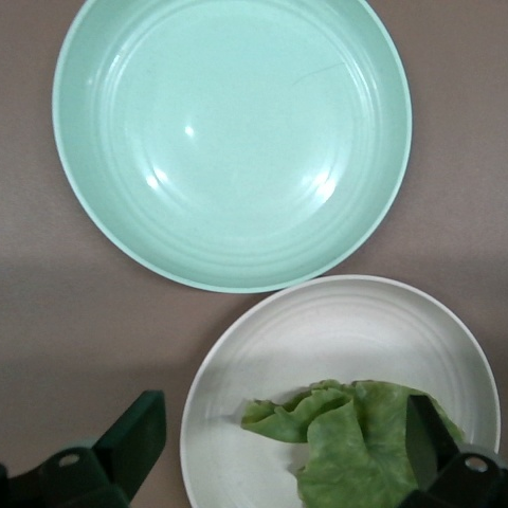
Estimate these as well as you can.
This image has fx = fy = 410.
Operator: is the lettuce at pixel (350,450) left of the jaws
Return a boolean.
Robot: false
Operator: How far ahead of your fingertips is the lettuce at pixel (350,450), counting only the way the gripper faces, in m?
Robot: Roughly 0.082 metres.
